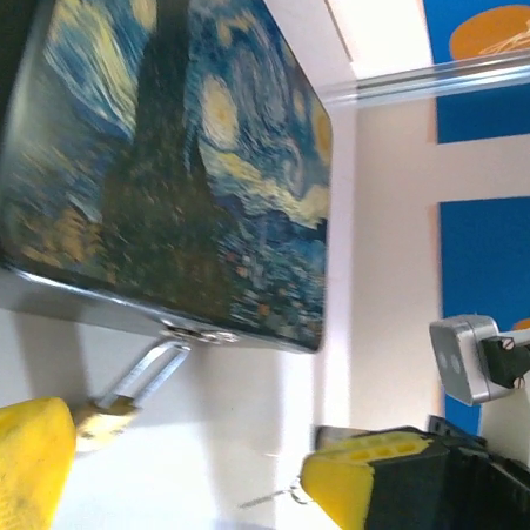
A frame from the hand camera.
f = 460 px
Does the thin silvery key at <272, 497> lie left or right of the jaws?
left
From the tips of the fingers, how far forward along the approach axis is the thin silvery key at <272, 497>?
206 mm
Before grasping, in my camera's picture, do I need to go up or down to point straight at the thin silvery key at <272, 497>?
down
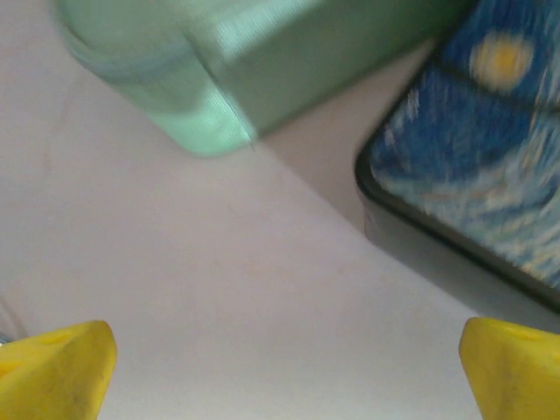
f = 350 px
Does the green case at <263, 71> lie left or right of the jaws?
left
From the tips of the fingers, how far forward along the approach axis is the green case at <263, 71>?
102 mm
Before grasping, in my camera's picture, do I need to go up or down to point straight at the starry-night box at <472, 167>?
up
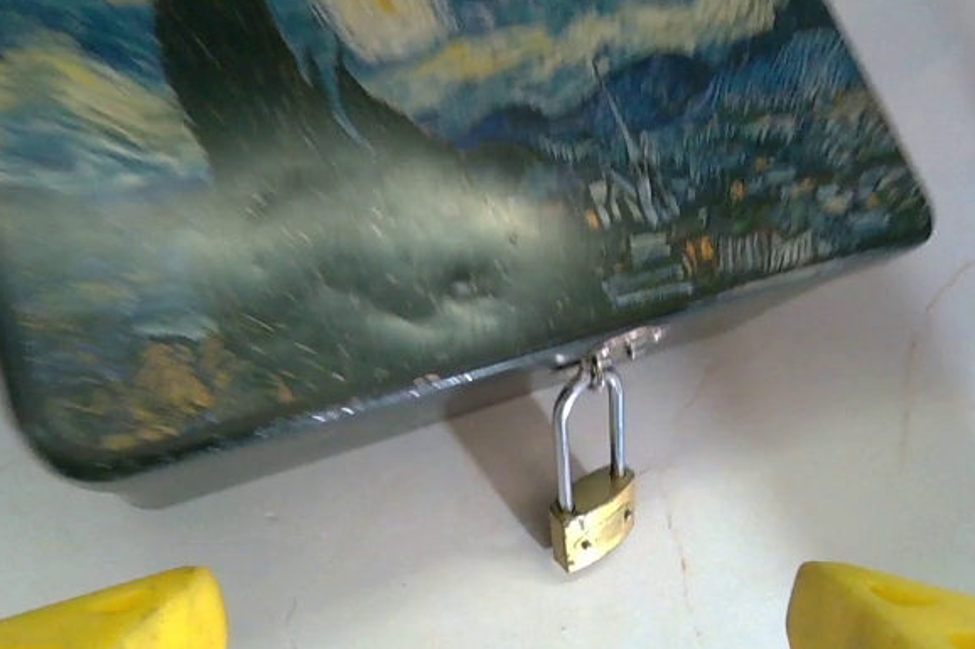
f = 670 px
Does the starry-night box at <377, 169> lie left or right of the jaws?
left
From the tips of the fingers, how far forward along the approach axis is the starry-night box at <377, 169>?
75 mm
Before grasping, in my camera's picture, do I need to go up or down to point straight at the starry-night box at <377, 169>?
up
